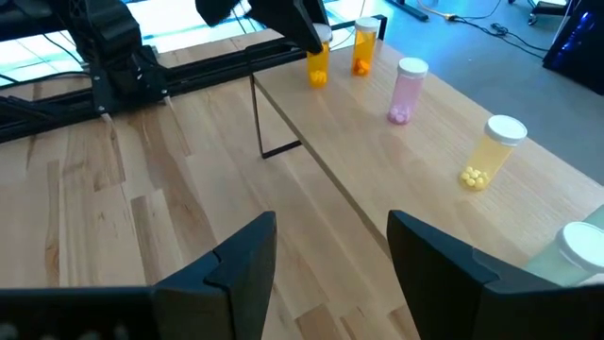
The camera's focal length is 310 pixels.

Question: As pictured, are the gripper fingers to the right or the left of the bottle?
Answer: left

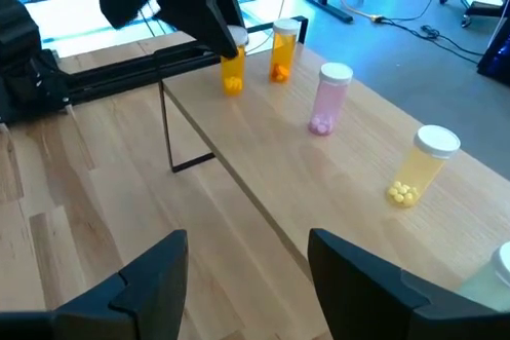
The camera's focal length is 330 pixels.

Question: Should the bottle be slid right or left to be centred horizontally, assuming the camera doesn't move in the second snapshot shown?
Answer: left

